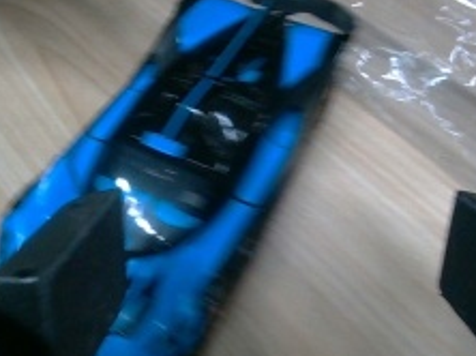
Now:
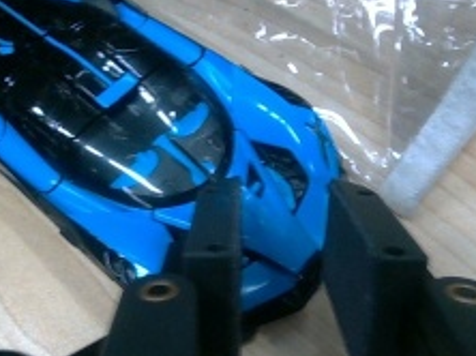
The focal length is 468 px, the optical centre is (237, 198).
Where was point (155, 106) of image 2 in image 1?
moved
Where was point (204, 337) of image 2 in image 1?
on the gripper
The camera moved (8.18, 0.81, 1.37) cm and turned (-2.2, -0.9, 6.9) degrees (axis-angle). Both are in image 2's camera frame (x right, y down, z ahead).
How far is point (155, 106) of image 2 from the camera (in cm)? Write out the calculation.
In image 1: it moved, so can't triangulate
Depth by eye ≈ 12.3 cm
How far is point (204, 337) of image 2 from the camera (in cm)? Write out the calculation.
In image 1: it moves with the camera, so can't triangulate
Depth by eye ≈ 7.4 cm
